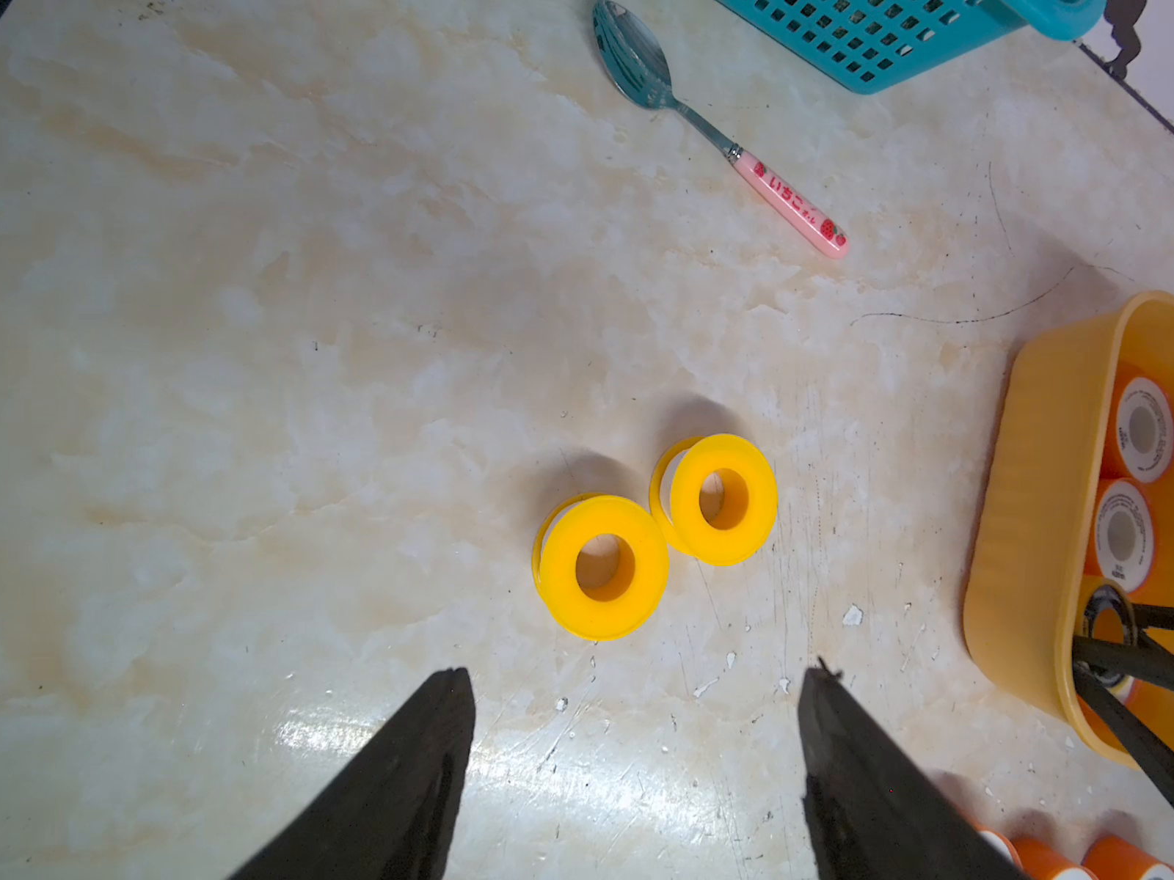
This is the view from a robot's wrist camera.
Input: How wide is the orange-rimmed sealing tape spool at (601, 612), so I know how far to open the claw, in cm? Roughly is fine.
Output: 6 centimetres.
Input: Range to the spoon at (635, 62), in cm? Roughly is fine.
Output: 24 centimetres.
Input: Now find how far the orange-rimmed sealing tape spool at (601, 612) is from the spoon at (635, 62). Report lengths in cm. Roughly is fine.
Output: 24 centimetres.
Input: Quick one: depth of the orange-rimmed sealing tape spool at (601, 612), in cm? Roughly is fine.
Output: 21 centimetres.
